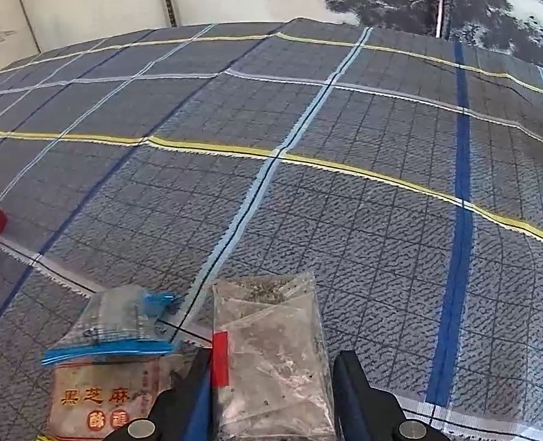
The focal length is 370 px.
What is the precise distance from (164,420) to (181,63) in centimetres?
35.1

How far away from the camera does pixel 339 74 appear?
0.287m

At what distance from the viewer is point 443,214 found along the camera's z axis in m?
0.168

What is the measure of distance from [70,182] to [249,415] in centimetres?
20.7

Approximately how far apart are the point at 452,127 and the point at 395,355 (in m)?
0.170

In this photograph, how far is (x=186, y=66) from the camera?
34.2 cm

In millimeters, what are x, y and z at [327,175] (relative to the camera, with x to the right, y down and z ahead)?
(30, -25, 195)

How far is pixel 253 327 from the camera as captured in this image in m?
0.108

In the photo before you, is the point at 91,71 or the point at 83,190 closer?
the point at 83,190

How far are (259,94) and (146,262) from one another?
16.5 centimetres

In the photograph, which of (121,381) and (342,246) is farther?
(342,246)

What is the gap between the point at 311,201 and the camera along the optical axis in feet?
0.601

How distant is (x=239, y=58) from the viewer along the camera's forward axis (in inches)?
13.22

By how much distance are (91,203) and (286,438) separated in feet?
0.581

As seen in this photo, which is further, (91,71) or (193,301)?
(91,71)

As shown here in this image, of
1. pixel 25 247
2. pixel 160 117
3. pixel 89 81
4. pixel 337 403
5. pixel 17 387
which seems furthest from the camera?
pixel 89 81

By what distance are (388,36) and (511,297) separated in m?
0.332

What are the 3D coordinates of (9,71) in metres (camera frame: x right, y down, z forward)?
(-0.532, -0.326, 0.567)

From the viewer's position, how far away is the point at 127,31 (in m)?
0.693

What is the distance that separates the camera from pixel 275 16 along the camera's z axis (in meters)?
0.568

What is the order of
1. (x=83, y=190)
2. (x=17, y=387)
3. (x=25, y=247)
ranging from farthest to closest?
(x=83, y=190)
(x=25, y=247)
(x=17, y=387)

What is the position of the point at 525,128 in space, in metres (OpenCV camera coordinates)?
(0.189, -0.076, 0.221)

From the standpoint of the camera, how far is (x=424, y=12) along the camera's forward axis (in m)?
0.449
